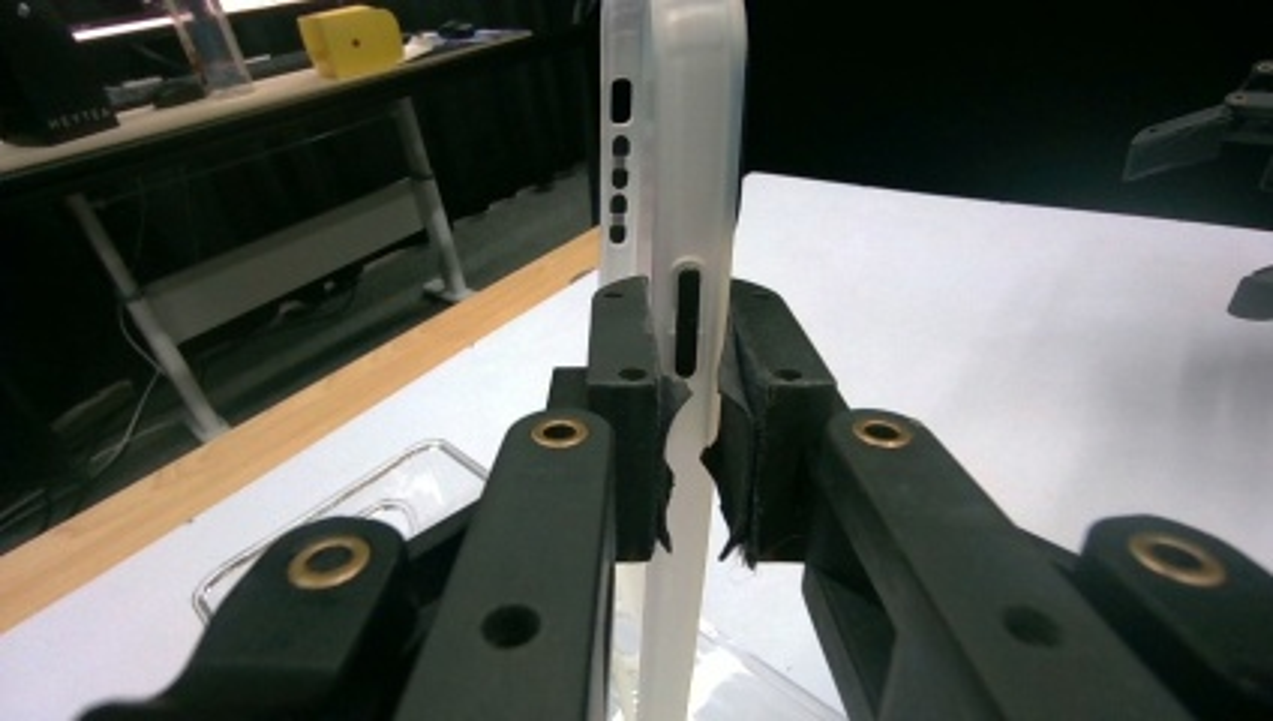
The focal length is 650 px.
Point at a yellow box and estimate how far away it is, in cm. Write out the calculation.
Pixel: (352, 37)
Edges: (306, 50), (401, 31)
Apparent size = sqrt((401 - 306)^2 + (50 - 31)^2) = 97 px
Actual size: about 17.9 cm
Distance from the camera = focal length * actual size / apparent size = 650 * 17.9 / 97 = 119.9 cm
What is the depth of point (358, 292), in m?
2.110
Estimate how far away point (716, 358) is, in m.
0.099
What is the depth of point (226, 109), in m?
1.000
